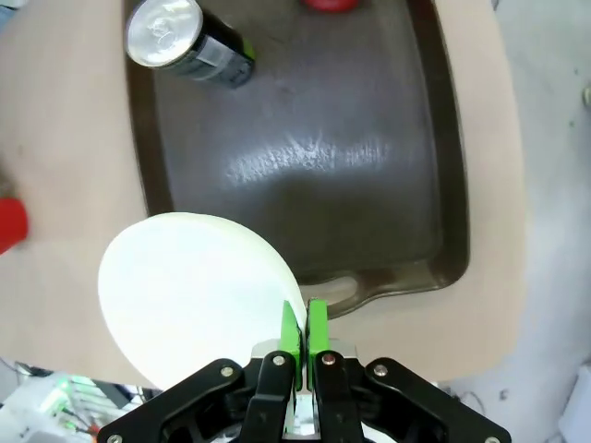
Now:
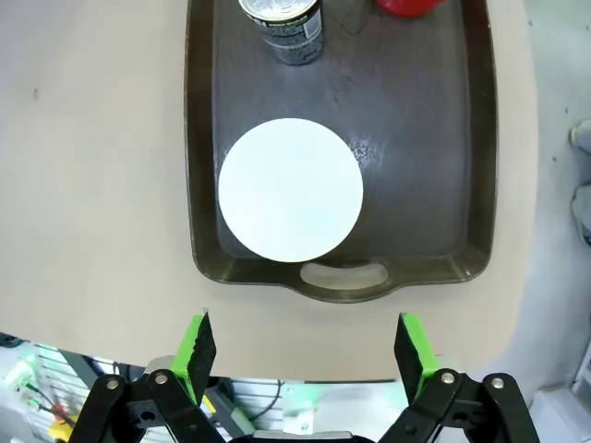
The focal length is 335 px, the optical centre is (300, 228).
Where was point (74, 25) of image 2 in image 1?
[39, 82]
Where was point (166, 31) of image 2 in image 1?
[114, 76]
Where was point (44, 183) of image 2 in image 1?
[40, 230]
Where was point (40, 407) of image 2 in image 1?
[77, 429]
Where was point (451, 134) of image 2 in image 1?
[407, 128]
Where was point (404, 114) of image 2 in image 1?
[351, 116]
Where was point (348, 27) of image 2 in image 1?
[278, 35]
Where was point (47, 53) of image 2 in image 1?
[22, 112]
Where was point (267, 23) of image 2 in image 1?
[160, 67]
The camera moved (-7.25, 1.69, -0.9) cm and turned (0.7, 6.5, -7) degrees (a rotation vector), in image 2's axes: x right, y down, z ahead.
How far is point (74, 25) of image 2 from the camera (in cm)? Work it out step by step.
In image 1: (39, 82)
Lens distortion: too large to triangulate
Depth by eye ≈ 27.9 cm
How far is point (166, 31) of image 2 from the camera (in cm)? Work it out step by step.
In image 1: (114, 76)
Lens distortion: too large to triangulate
Depth by eye ≈ 28.1 cm
